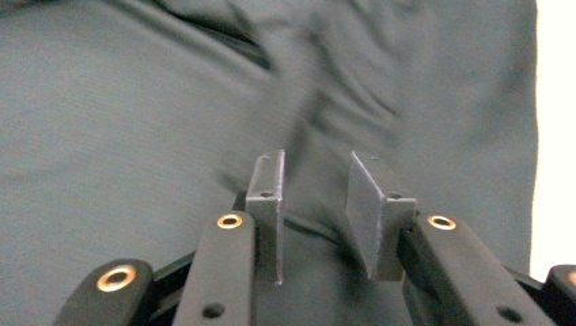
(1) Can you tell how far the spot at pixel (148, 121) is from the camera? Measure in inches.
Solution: Seen from the camera, the spot at pixel (148, 121) lies at a depth of 6.8 in.
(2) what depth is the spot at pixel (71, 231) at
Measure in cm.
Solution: Seen from the camera, the spot at pixel (71, 231) lies at a depth of 14.3 cm.
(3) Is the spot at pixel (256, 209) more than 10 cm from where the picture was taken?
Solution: no
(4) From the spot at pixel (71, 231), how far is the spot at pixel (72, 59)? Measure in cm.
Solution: distance from the spot at pixel (71, 231) to the spot at pixel (72, 59) is roughly 12.2 cm
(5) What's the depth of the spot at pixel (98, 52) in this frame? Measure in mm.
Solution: The z-distance from the camera to the spot at pixel (98, 52) is 197 mm.
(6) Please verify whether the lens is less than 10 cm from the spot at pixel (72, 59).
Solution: no
